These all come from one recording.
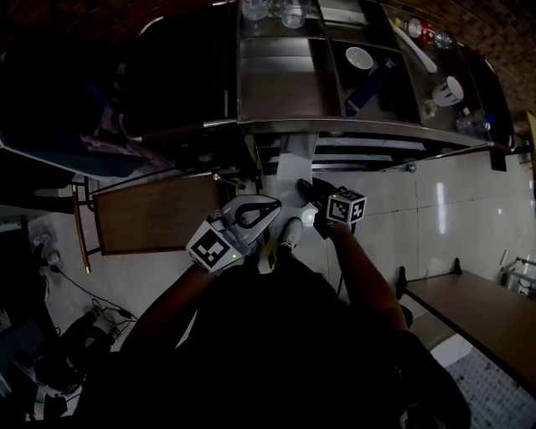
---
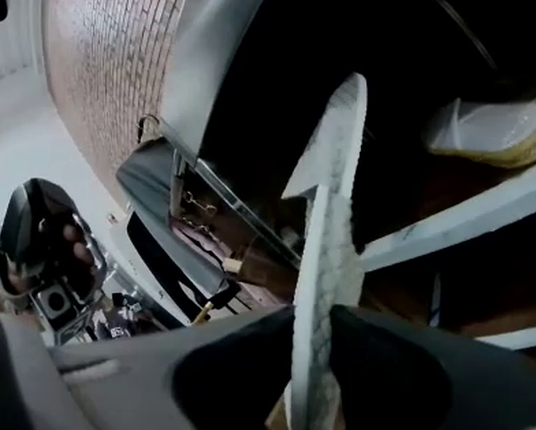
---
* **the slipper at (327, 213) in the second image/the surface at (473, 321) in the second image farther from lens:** the surface at (473, 321) in the second image
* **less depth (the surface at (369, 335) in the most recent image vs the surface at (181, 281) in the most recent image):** the surface at (369, 335) in the most recent image
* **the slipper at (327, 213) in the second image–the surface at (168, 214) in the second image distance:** 0.632 m
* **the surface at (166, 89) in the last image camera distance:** 0.204 m
